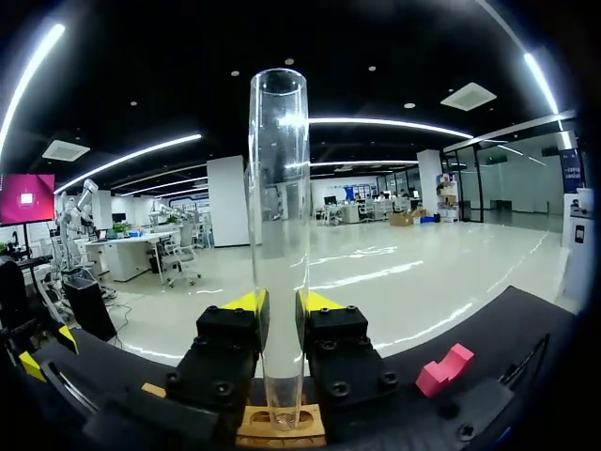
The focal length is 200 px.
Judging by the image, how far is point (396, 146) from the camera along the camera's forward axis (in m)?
4.985

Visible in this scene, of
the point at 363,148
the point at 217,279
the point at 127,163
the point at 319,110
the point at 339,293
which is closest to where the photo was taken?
the point at 339,293

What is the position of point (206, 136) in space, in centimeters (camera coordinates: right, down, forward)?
(-156.6, -156.4, 333.8)

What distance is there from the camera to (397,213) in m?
5.376

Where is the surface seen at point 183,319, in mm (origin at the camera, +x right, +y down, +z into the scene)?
(-1041, 1011, 1592)

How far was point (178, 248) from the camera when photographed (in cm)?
270.7

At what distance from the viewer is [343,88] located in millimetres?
2806

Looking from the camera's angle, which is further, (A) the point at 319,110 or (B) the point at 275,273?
(A) the point at 319,110

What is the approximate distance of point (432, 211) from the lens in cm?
500.5

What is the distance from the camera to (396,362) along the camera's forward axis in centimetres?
21.4

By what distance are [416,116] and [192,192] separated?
6171 millimetres

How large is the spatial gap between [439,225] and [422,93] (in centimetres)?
377.3

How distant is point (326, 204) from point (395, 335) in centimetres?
484.9

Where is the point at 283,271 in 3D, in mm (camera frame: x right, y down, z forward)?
(-2, 22, 80)

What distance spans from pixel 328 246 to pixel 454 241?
278.7 centimetres

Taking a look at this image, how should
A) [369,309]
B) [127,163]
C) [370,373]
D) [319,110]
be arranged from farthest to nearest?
[127,163] → [319,110] → [369,309] → [370,373]

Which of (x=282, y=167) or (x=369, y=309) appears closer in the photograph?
(x=282, y=167)

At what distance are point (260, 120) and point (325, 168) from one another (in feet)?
18.734

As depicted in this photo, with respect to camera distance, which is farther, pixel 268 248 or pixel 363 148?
pixel 363 148

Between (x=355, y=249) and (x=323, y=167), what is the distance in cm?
280.2

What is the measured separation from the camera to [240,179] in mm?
4767

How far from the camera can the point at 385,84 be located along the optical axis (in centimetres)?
255.8

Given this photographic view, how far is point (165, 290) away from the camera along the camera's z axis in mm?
2246
